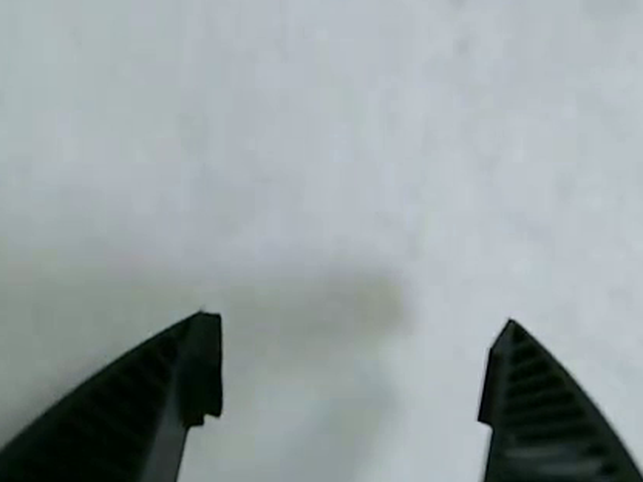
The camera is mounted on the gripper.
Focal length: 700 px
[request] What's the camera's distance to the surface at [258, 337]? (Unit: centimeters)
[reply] 14.2 cm
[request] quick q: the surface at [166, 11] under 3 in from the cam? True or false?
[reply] False
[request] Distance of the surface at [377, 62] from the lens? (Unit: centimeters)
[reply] 15.1 cm
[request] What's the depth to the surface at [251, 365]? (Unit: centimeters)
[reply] 14.1 cm
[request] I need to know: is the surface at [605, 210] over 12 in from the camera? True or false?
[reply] False
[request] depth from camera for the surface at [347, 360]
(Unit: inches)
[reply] 5.7 in
